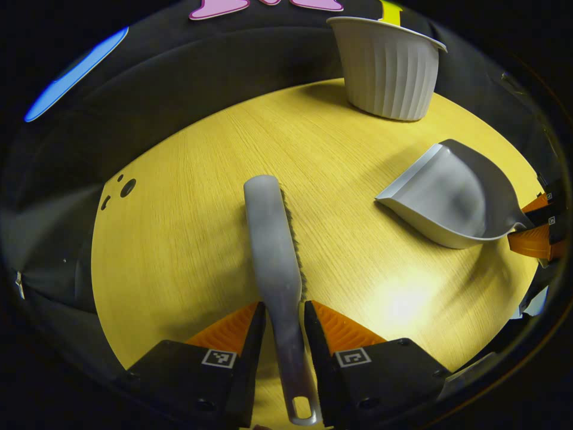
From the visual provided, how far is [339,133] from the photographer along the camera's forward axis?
271 mm

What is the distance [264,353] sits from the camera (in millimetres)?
131

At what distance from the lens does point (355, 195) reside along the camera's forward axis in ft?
0.69

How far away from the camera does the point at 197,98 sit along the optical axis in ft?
0.96

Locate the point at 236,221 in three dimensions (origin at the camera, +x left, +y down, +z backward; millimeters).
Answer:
(58, 8, -218)

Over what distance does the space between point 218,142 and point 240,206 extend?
0.565 ft

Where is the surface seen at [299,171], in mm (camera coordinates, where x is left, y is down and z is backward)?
(-17, -64, -242)

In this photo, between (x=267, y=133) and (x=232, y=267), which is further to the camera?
(x=267, y=133)

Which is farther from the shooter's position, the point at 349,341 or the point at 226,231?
the point at 226,231

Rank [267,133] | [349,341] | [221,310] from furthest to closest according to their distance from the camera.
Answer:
1. [267,133]
2. [221,310]
3. [349,341]

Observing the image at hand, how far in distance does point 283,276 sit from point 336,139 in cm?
24.0

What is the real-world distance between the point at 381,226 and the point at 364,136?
0.17 m

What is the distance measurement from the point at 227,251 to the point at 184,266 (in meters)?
0.06

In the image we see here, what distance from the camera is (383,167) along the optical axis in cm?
22.5

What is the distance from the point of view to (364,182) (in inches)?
8.57

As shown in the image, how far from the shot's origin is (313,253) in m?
0.19

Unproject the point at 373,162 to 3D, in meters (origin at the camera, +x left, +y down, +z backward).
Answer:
(-0.118, -0.081, -0.232)

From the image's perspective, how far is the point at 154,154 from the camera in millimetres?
339

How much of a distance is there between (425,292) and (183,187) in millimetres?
354

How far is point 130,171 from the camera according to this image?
0.34 meters

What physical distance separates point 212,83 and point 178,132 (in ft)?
0.53

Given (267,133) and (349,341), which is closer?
(349,341)

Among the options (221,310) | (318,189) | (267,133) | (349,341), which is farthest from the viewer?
(267,133)
